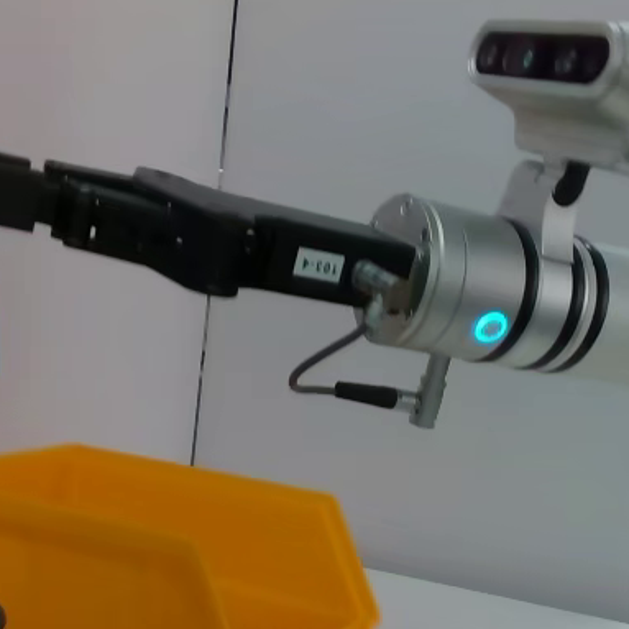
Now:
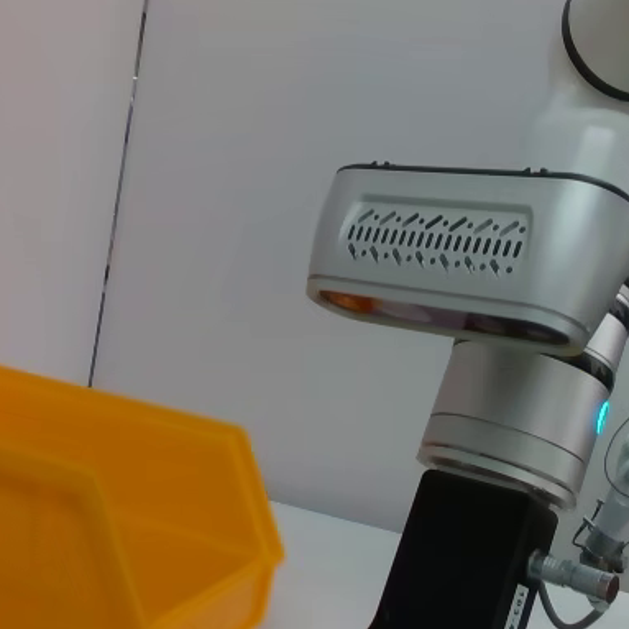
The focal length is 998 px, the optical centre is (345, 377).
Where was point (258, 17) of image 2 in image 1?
[330, 109]
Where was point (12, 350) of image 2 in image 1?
[118, 436]
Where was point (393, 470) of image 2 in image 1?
[488, 532]
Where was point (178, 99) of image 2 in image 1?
[260, 191]
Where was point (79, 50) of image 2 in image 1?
[168, 155]
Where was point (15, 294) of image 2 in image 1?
[119, 384]
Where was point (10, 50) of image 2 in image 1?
[105, 161]
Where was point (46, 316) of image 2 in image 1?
[148, 402]
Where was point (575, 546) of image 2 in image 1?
out of view
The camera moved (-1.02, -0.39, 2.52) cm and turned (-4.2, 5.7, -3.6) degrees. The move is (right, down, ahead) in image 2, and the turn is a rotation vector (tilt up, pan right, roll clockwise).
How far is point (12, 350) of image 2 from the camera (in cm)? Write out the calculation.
Match in image 1: (118, 436)
Lens distortion: small
With the camera's turn undone = (118, 436) rotated by (4.2, -5.7, 3.6) degrees = (10, 345)
Parallax in y = 345 - 350 = -5 px, too small to triangulate
Estimated depth ~ 76.2 cm
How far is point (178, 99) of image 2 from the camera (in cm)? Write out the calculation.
Match in image 1: (260, 191)
Lens distortion: small
With the camera's turn undone = (260, 191) rotated by (4.2, -5.7, 3.6) degrees = (171, 103)
Parallax in x = 171 - 178 = -7 px, too small to triangulate
Estimated depth ~ 86.1 cm
